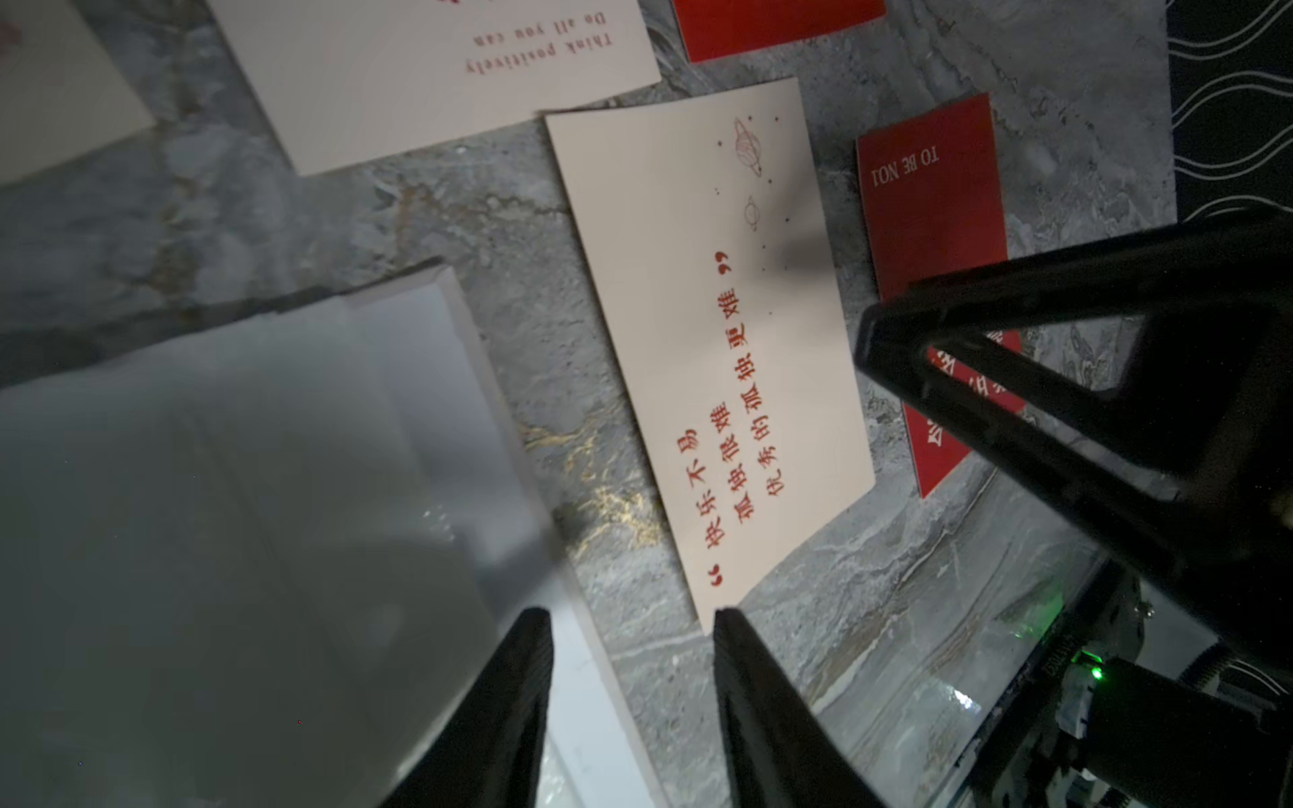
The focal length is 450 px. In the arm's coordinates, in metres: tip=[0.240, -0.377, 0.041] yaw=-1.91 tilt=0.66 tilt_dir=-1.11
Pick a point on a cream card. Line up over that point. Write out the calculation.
Cream card: at (689, 178)
Where the gripper would land: (582, 579)
Error right in the image ≈ 0.032 m
Error up in the image ≈ 0.107 m
Image right, in the arm's axes = (cos(yaw), sin(yaw)) = (cos(-1.91), sin(-1.91)) = (-0.333, -0.943)
Image up, in the arm's axes = (-sin(yaw), cos(yaw)) = (0.943, -0.333)
Move = error right · image right + error up · image up = 0.032 · (-0.333, -0.943) + 0.107 · (0.943, -0.333) = (0.090, -0.066) m
New position = tip + move = (0.240, -0.377) + (0.090, -0.066) = (0.330, -0.443) m
Distance to move = √(0.090² + (-0.066)²) = 0.112 m
Lined up before the move (within 0.02 m)? 0.112 ≥ 0.02, so no
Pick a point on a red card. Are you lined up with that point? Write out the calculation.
Red card: at (926, 163)
Where the gripper would land: (582, 579)
Error right in the image ≈ 0.150 m
Error up in the image ≈ 0.134 m
Image right, in the arm's axes = (cos(yaw), sin(yaw)) = (cos(-1.91), sin(-1.91)) = (-0.333, -0.943)
Image up, in the arm's axes = (-sin(yaw), cos(yaw)) = (0.943, -0.333)
Move = error right · image right + error up · image up = 0.150 · (-0.333, -0.943) + 0.134 · (0.943, -0.333) = (0.076, -0.186) m
New position = tip + move = (0.240, -0.377) + (0.076, -0.186) = (0.316, -0.563) m
Distance to move = √(0.076² + (-0.186)²) = 0.201 m
Lined up (within 0.02 m)? 0.201 ≥ 0.02, so no
